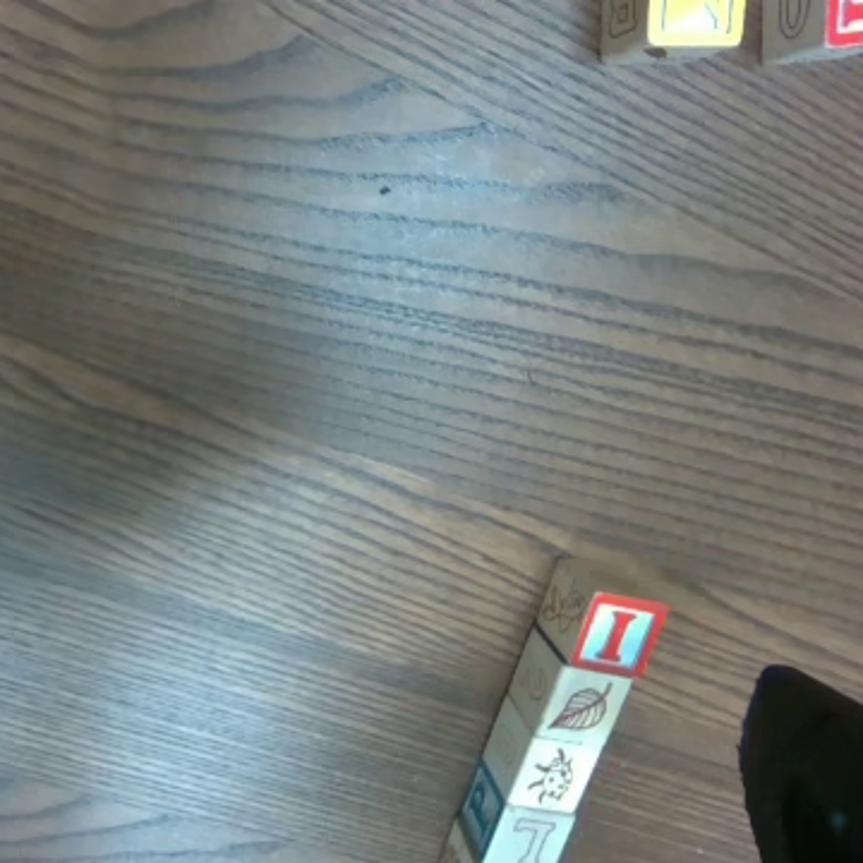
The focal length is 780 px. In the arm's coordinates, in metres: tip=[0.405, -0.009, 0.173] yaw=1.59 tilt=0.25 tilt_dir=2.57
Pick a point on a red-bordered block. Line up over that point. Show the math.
Red-bordered block: pixel (622, 624)
Where the gripper would land: (247, 404)
Error right in the image ~ 0.130 m
Error up in the image ~ -0.076 m
Image right, in the arm's axes = (cos(yaw), sin(yaw)) = (cos(1.59), sin(1.59)) = (-0.019, 1.000)
Image up, in the arm's axes = (-sin(yaw), cos(yaw)) = (-1.000, -0.019)
Move = error right * image right + error up * image up = 0.130 * (-0.019, 1.000) + (-0.076) * (-1.000, -0.019) = (0.074, 0.131) m
Goal = tip + move = (0.405, -0.009) + (0.074, 0.131) = (0.479, 0.122) m
Distance to move = sqrt(0.074**2 + 0.131**2) = 0.150 m
Lined up already (within 0.02 m)? 0.150 >= 0.02, so no
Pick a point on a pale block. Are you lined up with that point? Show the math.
Pale block: pixel (569, 698)
Where the gripper would land: (247, 404)
Error right in the image ~ 0.113 m
Error up in the image ~ -0.105 m
Image right, in the arm's axes = (cos(yaw), sin(yaw)) = (cos(1.59), sin(1.59)) = (-0.019, 1.000)
Image up, in the arm's axes = (-sin(yaw), cos(yaw)) = (-1.000, -0.019)
Move = error right * image right + error up * image up = 0.113 * (-0.019, 1.000) + (-0.105) * (-1.000, -0.019) = (0.103, 0.115) m
Goal = tip + move = (0.405, -0.009) + (0.103, 0.115) = (0.508, 0.106) m
Distance to move = sqrt(0.103**2 + 0.115**2) = 0.154 m
Lined up (within 0.02 m)? 0.154 >= 0.02, so no
